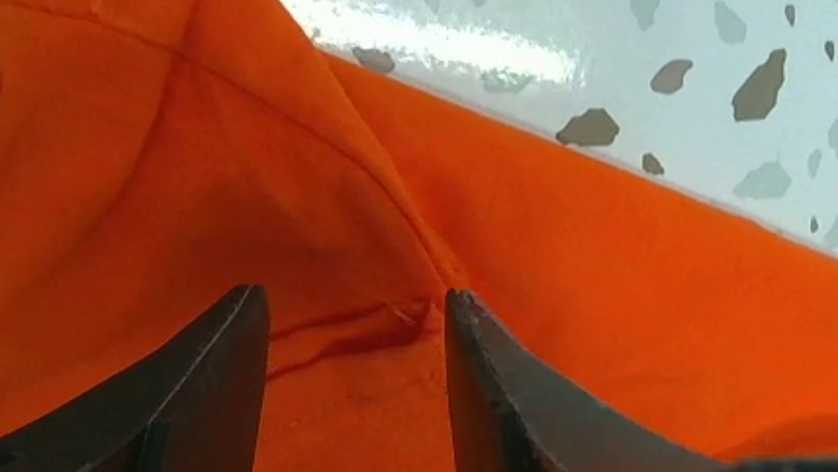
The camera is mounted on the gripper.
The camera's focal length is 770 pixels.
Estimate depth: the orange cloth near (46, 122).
That's 0.139 m.

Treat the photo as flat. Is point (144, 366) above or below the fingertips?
Point (144, 366) appears below the fingertips in the photo.

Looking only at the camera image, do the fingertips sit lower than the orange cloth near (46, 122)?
Yes.

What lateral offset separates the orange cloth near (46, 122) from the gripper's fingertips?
It's 0.056 m left.

